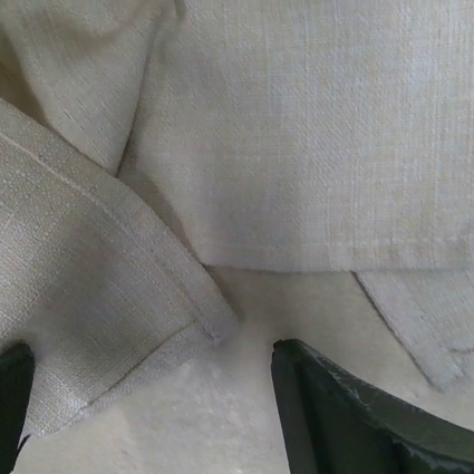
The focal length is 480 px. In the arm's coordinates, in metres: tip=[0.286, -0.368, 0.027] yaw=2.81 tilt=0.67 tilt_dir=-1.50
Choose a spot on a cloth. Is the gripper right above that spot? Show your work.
Cloth: pixel (399, 142)
Spot straight below the gripper: (163, 349)
Offset right in the picture ≈ 0.064 m
Offset up in the picture ≈ 0.063 m
Picture right, in the arm's axes = (cos(yaw), sin(yaw)) = (cos(2.81), sin(2.81)) = (-0.946, 0.326)
Picture up, in the arm's axes = (-sin(yaw), cos(yaw)) = (-0.326, -0.946)
Move = offset right × picture right + offset up × picture up = 0.064 × (-0.946, 0.326) + 0.063 × (-0.326, -0.946) = (-0.081, -0.039) m
New position = tip + move = (0.286, -0.368) + (-0.081, -0.039) = (0.205, -0.407) m
Length of the move = √((-0.081)² + (-0.039)²) = 0.090 m
Lined up (within 0.02 m)? 0.090 ≥ 0.02, so no
